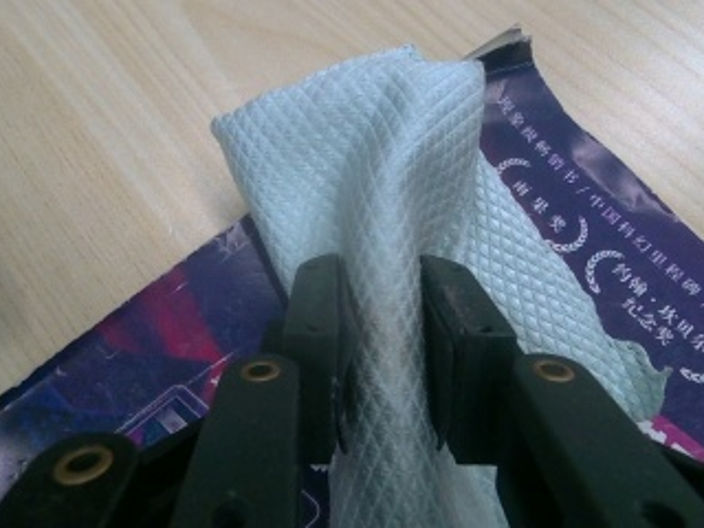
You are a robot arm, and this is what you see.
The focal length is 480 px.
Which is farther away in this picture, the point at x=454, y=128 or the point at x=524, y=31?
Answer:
The point at x=524, y=31, I'd say.
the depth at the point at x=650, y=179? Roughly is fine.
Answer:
Approximately 15 centimetres.
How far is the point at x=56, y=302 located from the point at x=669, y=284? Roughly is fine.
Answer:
My estimate is 16 centimetres.
